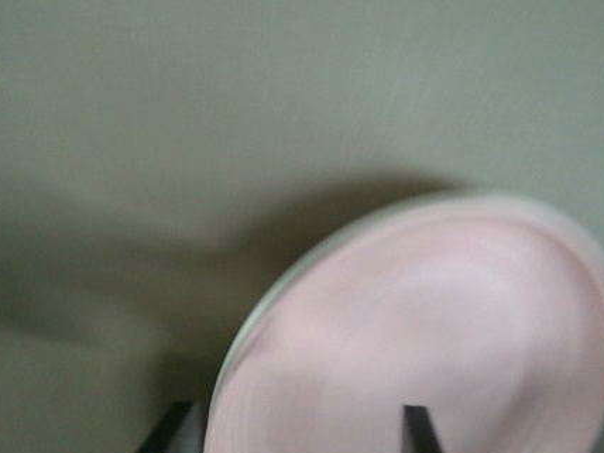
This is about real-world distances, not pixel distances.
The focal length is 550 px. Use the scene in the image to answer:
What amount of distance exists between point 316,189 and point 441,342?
8.3 cm

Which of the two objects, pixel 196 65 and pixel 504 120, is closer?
pixel 196 65

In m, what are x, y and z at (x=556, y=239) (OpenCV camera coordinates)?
(0.100, 0.005, 0.208)

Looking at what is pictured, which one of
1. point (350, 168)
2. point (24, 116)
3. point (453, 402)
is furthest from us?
point (453, 402)

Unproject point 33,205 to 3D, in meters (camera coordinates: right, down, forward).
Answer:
(-0.090, -0.007, 0.189)

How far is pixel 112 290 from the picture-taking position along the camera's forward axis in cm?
20.4

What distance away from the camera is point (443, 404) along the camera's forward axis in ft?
0.775

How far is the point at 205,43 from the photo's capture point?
187 mm

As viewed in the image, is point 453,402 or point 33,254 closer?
point 33,254

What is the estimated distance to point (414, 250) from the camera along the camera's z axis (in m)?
0.206

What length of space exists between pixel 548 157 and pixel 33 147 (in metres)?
0.198

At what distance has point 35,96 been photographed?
18.0cm

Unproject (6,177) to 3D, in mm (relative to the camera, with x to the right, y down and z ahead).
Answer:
(-97, -16, 185)

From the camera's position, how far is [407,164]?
0.709 feet

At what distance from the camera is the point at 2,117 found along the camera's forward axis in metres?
0.180

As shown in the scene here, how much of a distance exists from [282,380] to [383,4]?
5.67 inches

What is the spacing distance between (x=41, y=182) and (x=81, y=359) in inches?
2.69

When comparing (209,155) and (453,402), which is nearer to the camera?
(209,155)

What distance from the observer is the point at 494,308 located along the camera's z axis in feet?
0.737

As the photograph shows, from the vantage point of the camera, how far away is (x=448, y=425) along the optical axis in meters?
0.240

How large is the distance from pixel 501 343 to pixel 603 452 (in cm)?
12.7

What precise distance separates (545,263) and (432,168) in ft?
0.196

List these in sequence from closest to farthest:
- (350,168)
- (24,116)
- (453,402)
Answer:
(24,116) → (350,168) → (453,402)
